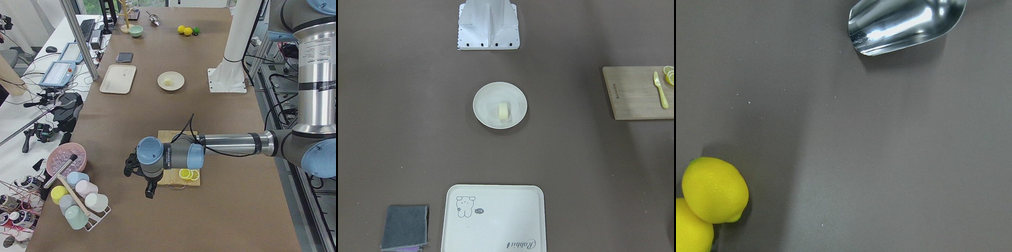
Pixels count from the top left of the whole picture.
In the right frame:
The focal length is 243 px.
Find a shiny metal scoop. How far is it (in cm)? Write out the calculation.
Pixel: (907, 24)
Endpoints: (848, 28), (952, 28)
Apparent size = 952 − 848 = 104 px
Real size ≈ 13.0 cm
Depth = focal length × real size / apparent size = 243 × 13.0 / 104 = 30.4 cm
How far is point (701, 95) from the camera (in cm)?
33.2
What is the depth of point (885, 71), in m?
0.335
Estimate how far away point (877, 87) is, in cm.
33.5
